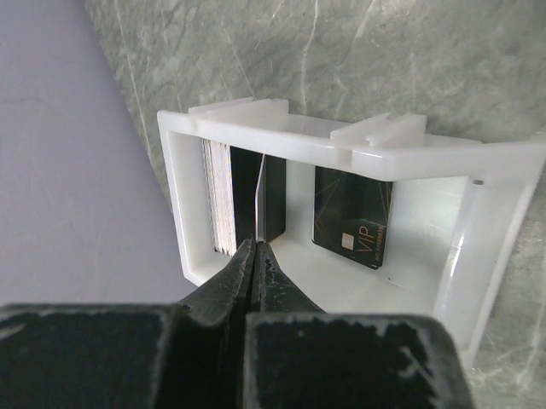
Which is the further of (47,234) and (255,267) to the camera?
(47,234)

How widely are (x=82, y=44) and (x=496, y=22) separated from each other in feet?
1.32

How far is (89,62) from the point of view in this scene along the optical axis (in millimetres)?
376

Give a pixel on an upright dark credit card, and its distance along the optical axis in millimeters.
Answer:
(271,200), 239 millimeters

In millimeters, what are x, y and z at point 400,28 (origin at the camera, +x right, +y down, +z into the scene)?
(64, -89, 165)

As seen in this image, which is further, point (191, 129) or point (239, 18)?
point (239, 18)

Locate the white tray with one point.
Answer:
(257, 128)

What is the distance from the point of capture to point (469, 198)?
0.13m

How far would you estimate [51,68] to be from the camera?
35.1 centimetres

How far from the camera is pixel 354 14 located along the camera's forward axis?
0.583ft

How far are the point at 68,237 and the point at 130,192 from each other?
81mm

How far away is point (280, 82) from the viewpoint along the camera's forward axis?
0.736ft

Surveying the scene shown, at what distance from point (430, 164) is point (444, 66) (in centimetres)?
7.3

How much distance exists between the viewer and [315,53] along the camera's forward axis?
20.1cm

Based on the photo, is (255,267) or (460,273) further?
(460,273)

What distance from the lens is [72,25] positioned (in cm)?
37.0

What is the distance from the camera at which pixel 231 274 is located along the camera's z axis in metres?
0.10

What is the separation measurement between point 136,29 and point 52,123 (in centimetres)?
13.3

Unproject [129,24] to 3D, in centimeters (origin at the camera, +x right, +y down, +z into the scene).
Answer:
(-13.6, -17.4, 31.6)
